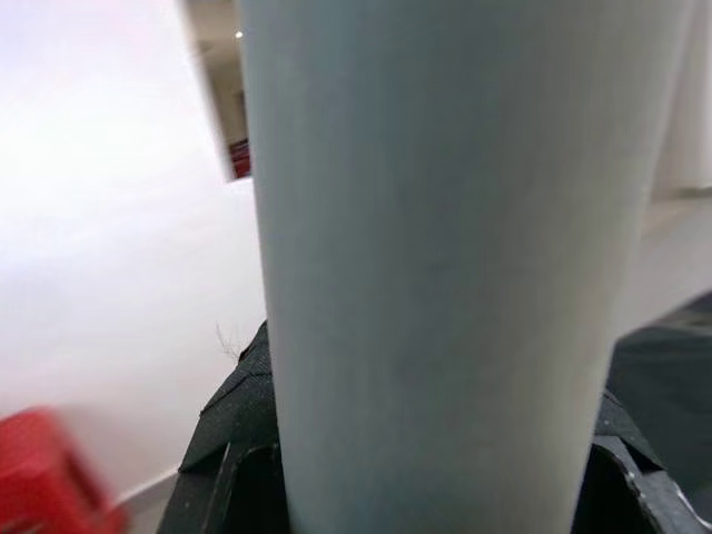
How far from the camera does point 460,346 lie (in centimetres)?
5.0

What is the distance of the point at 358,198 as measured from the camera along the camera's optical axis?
45mm

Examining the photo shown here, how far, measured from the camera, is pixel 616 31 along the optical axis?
4.1cm

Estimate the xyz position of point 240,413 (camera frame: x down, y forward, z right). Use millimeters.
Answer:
(22, 66, -17)

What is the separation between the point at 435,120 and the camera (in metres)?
0.04

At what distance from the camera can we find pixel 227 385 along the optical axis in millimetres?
73

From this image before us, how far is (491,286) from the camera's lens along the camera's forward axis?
0.05 metres

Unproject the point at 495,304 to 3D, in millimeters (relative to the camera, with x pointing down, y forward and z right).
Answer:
(4, 48, 15)

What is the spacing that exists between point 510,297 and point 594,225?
12mm

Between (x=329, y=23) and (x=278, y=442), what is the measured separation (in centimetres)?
5.0

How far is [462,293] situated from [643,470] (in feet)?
0.14

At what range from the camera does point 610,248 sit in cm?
5.0

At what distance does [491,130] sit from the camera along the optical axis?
41mm

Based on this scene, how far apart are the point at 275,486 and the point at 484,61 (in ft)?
0.19

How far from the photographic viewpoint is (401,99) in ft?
0.13

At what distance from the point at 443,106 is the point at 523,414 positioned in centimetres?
3.8

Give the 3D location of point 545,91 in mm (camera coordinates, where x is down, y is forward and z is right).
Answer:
(-16, 41, 17)
